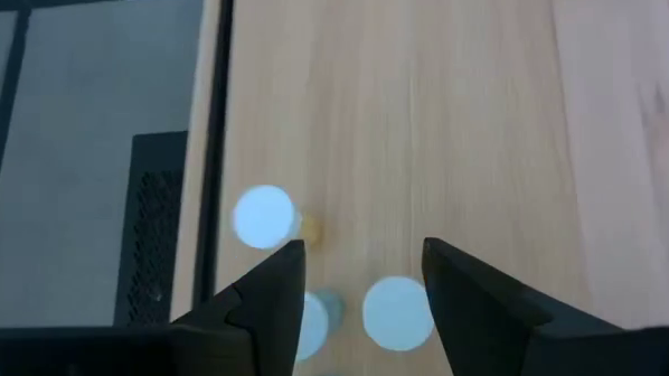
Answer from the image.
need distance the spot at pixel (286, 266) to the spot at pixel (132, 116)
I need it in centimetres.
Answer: 139.3 cm
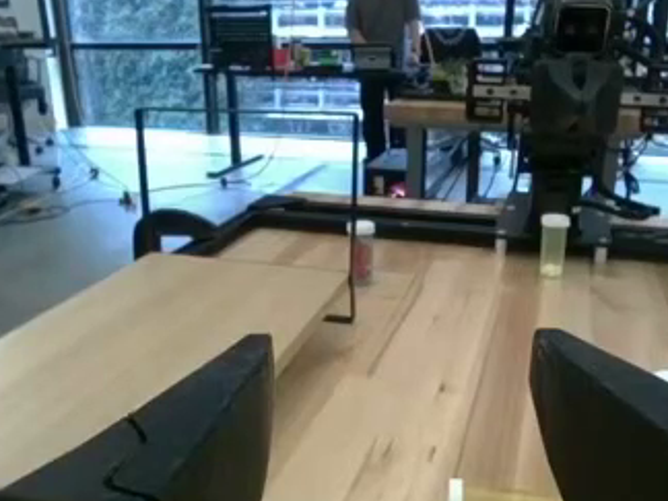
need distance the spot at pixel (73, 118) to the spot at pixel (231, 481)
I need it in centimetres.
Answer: 566.2 cm
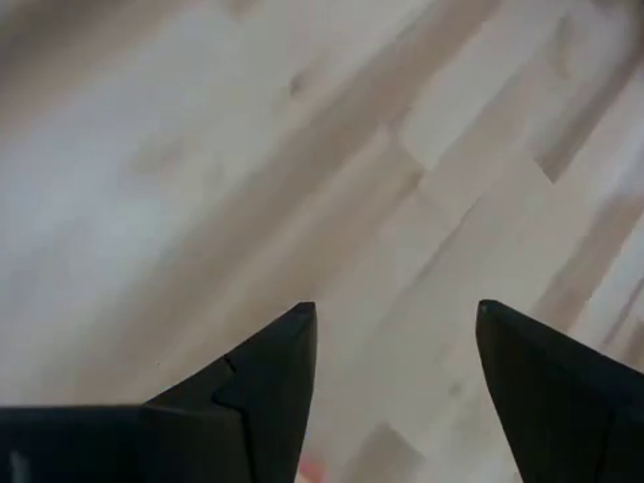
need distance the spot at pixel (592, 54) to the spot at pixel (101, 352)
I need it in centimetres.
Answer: 43.2 cm
